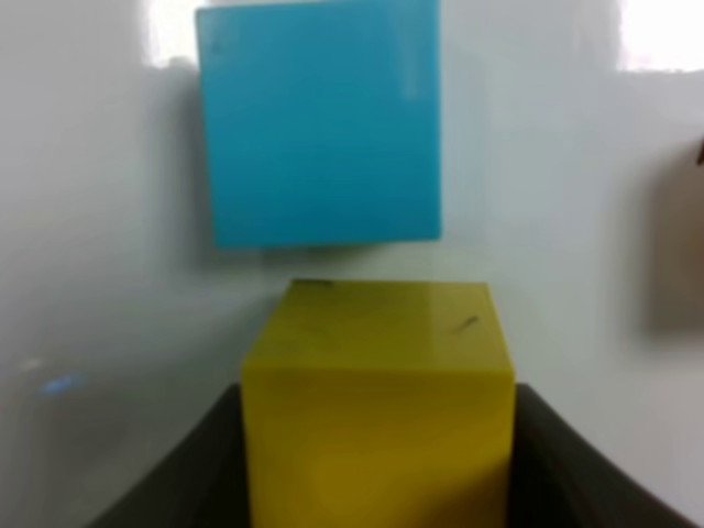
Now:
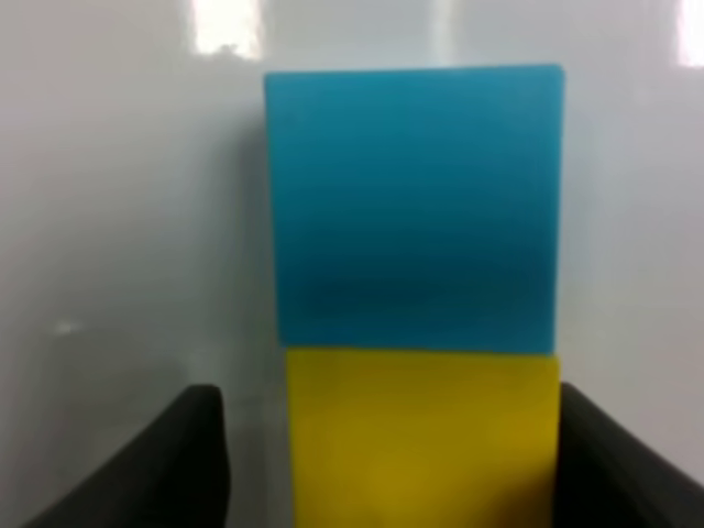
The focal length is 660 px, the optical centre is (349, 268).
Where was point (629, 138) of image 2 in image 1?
[469, 53]
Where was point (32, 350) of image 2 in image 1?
out of view
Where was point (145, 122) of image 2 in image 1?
[48, 61]
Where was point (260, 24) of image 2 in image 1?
out of view
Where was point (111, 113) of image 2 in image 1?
[18, 55]
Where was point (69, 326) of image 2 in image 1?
out of view
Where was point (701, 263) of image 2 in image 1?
[540, 160]
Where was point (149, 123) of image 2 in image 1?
[51, 62]
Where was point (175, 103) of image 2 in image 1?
[74, 43]
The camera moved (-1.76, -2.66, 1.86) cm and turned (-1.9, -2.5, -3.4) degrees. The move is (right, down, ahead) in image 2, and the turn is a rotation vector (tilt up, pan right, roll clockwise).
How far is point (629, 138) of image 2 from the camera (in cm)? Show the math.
Same point in image 1: (469, 53)
Lens distortion: small
Without the rotation = (469, 53) rotated by (1.9, 2.5, 3.4) degrees = (514, 35)
Shift in x = 514 - 629 = -115 px
Pixels from centre = 514 - 349 = 165 px
Depth = (focal length · move right - pixels from centre · move ahead) / shift = (660 · (-1.76) - 165 · 1.86) / (-115) = (-1161.6 - 306.9) / (-115) = -1468.5 / (-115) = 12.8 cm
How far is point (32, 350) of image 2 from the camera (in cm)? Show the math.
Same point in image 1: out of view, so can't triangulate
Depth ≈ 14.6 cm
